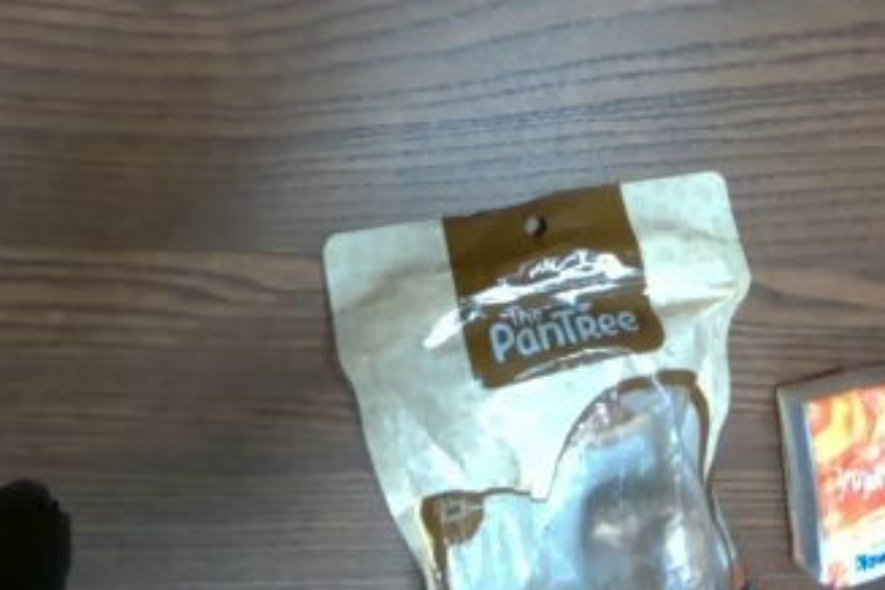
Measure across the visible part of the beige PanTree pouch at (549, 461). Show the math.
True size ≈ 12.5 cm
Opposite edges: (379, 483), (715, 441)
Apparent size = sqrt((715 - 379)^2 + (483 - 441)^2) = 339 px
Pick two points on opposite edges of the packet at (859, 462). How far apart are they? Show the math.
True size ≈ 7.9 cm
Opposite edges: (850, 374), (871, 578)
Apparent size = sqrt((871 - 850)^2 + (578 - 374)^2) = 205 px
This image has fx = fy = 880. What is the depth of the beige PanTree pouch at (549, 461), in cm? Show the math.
Distance = focal length * true size / apparent size = 880 * 12.5 / 339 = 32.4 cm
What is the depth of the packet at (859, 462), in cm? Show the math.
Distance = focal length * true size / apparent size = 880 * 7.9 / 205 = 33.9 cm
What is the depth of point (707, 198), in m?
0.34
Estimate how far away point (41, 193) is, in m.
0.30
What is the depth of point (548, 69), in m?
0.33
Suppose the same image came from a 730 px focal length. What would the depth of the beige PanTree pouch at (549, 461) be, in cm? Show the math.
Distance = focal length * true size / apparent size = 730 * 12.5 / 339 = 26.9 cm
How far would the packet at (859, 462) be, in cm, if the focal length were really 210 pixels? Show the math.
Distance = focal length * true size / apparent size = 210 * 7.9 / 205 = 8.1 cm
